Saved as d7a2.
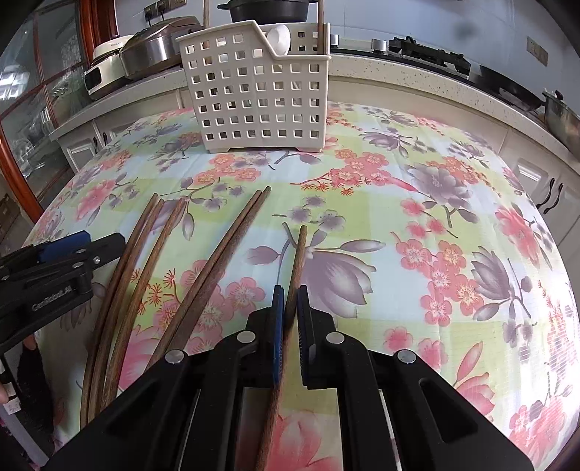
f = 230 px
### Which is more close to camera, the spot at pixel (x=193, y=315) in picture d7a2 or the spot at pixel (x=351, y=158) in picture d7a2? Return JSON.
{"value": "spot at pixel (x=193, y=315) in picture d7a2"}

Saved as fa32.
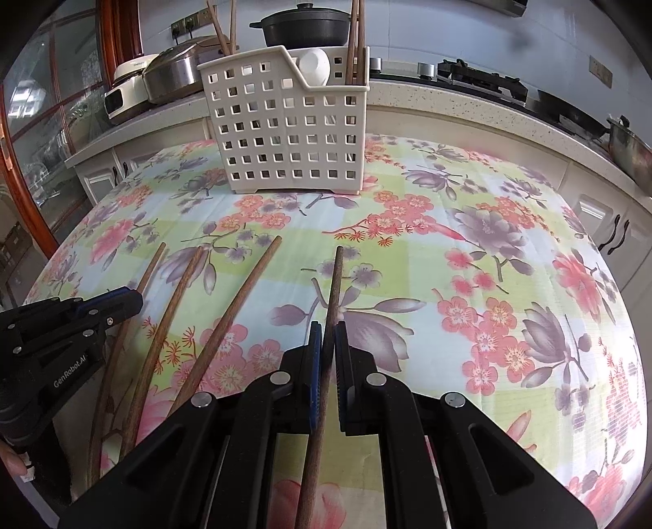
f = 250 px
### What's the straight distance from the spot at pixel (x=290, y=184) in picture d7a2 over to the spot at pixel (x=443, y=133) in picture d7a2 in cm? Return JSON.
{"value_cm": 30.7}

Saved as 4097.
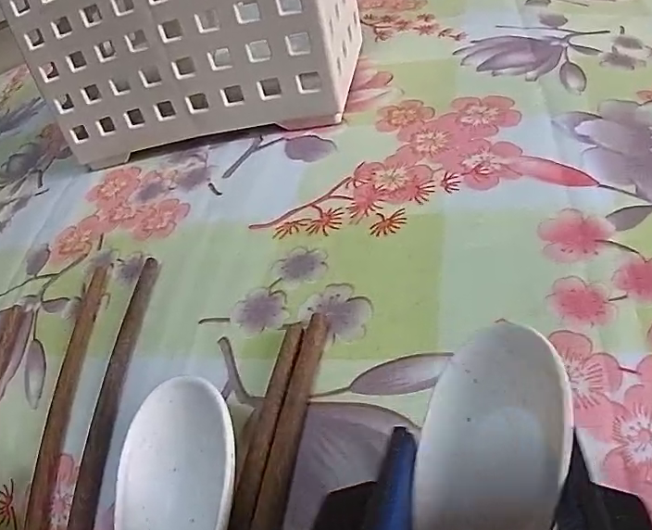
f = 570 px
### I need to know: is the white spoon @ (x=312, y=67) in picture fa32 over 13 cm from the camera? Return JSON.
{"value": true}

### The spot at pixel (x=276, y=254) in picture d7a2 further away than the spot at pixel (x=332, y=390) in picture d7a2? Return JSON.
{"value": true}

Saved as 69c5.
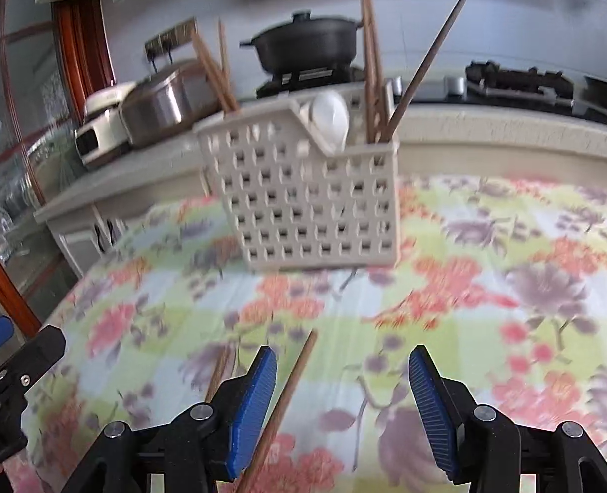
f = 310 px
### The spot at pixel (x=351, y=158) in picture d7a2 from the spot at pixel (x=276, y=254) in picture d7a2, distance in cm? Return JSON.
{"value_cm": 14.4}

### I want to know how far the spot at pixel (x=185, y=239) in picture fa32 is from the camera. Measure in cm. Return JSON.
{"value_cm": 20.9}

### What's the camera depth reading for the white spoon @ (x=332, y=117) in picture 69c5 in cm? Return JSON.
{"value_cm": 23.4}

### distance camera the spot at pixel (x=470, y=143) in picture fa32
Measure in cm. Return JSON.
{"value_cm": 33.4}

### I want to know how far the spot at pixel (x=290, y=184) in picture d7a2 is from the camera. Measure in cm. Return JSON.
{"value_cm": 20.2}

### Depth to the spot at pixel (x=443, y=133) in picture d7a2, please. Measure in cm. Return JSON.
{"value_cm": 29.7}

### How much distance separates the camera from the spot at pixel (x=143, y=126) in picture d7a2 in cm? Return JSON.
{"value_cm": 38.8}

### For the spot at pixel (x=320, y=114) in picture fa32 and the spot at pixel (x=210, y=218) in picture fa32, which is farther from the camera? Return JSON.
{"value": "spot at pixel (x=210, y=218) in picture fa32"}

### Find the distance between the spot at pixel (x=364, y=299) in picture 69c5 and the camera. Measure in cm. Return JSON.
{"value_cm": 23.3}

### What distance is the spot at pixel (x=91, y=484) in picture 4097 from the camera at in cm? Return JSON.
{"value_cm": 14.8}

